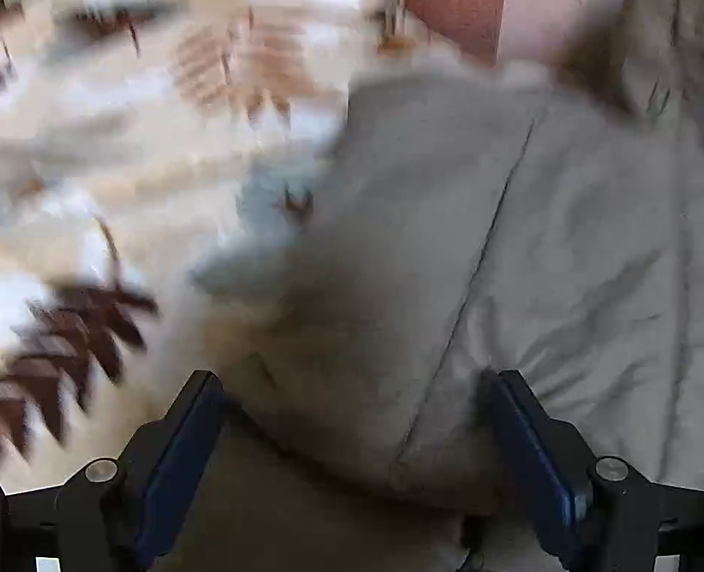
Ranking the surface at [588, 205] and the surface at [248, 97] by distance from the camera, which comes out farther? the surface at [248, 97]
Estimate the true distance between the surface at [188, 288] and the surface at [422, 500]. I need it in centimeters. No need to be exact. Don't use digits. fourteen centimetres
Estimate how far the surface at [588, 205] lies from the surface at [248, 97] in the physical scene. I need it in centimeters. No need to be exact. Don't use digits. twenty-three centimetres
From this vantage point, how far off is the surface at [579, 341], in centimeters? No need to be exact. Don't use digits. twelve centimetres
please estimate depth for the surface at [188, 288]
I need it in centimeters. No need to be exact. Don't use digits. twenty centimetres
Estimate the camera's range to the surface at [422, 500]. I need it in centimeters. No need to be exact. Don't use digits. twelve centimetres
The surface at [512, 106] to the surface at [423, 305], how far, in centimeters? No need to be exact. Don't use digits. eleven centimetres
